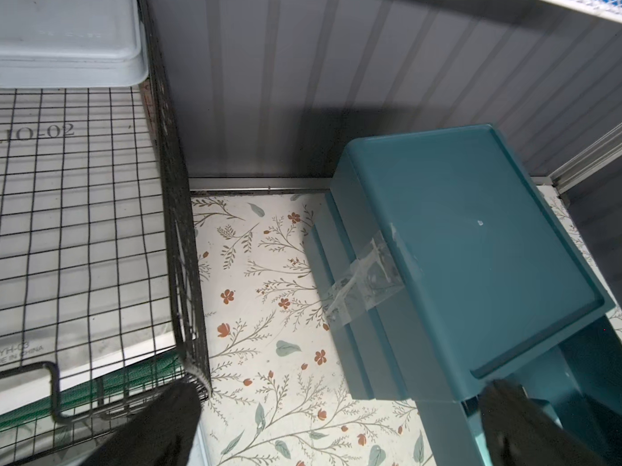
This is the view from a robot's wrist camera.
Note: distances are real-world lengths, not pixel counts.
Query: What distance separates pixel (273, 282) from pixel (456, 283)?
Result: Around 0.261 m
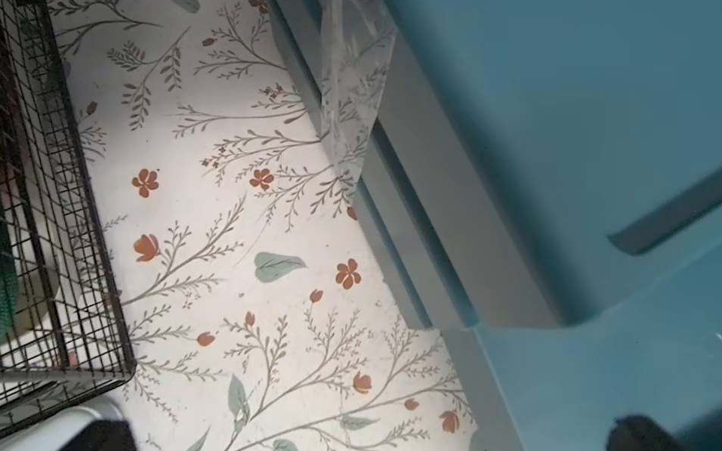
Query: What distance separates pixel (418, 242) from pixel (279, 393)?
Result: Around 0.164 m
